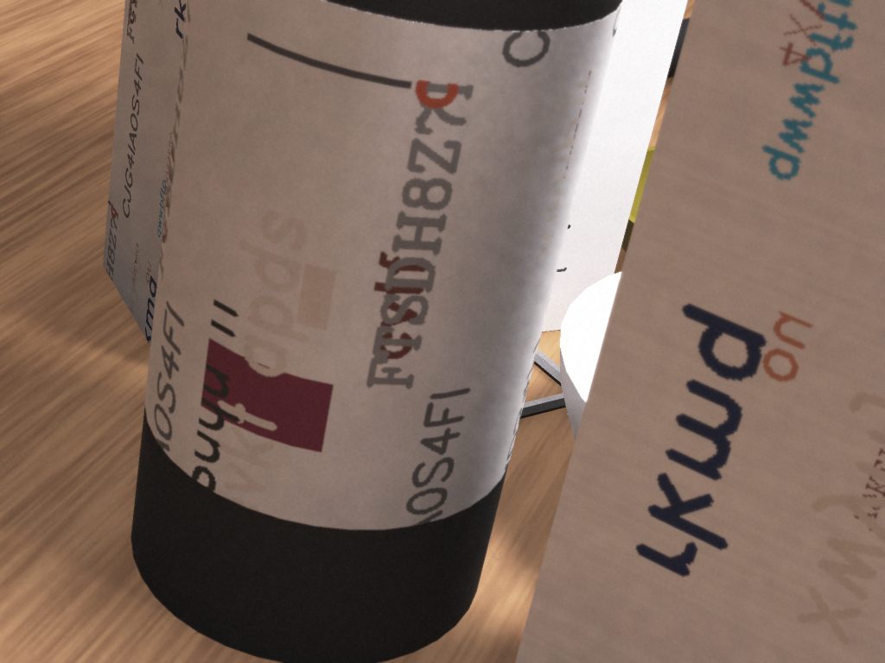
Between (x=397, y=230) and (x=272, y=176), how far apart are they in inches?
1.03

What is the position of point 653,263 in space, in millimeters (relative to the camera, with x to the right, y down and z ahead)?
(37, -12, 275)

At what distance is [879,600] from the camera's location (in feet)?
0.906

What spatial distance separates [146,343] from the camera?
0.466 metres

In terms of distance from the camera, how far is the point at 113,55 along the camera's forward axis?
2.136 feet

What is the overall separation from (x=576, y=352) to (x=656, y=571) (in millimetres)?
137

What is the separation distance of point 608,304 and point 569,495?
151 millimetres

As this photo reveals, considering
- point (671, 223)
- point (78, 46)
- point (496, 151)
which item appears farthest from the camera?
point (78, 46)

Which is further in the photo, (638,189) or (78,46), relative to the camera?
(78,46)

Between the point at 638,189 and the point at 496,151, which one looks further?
the point at 638,189

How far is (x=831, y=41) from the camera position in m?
0.245

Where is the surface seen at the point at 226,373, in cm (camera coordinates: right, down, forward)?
(-4.5, 0.9, 33.0)

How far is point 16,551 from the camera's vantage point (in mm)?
377

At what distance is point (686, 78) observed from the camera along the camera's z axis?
0.853ft

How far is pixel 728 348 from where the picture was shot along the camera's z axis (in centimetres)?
27.4

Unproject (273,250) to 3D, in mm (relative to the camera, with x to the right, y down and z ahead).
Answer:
(-33, -16, 312)

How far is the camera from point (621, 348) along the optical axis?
0.285 m

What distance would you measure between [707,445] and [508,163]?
67mm

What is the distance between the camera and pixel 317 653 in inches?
14.15

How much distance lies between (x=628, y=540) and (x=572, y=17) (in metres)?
0.099

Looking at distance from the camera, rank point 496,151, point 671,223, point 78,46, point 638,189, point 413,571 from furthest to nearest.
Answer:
point 78,46 → point 638,189 → point 413,571 → point 496,151 → point 671,223

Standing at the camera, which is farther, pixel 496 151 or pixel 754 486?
pixel 496 151

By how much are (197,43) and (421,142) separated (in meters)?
0.051
